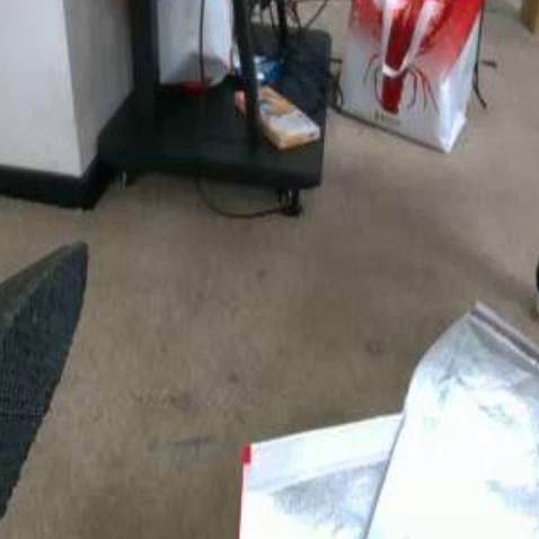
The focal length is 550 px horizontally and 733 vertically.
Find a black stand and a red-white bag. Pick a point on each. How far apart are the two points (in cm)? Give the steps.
Black stand: pixel (169, 129), depth ≈ 106.1 cm
Red-white bag: pixel (417, 1), depth ≈ 116.4 cm
Gap in the image plane ≈ 55.6 cm
Depth gap = 116.4 - 106.1 = 10.3 cm
Distance = √(gap in the image plane² + depth gap²) = √(55.6² + 10.3²) = 56.5 cm
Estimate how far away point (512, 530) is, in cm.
37.2
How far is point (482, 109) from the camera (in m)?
1.449
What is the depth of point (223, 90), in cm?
118.2
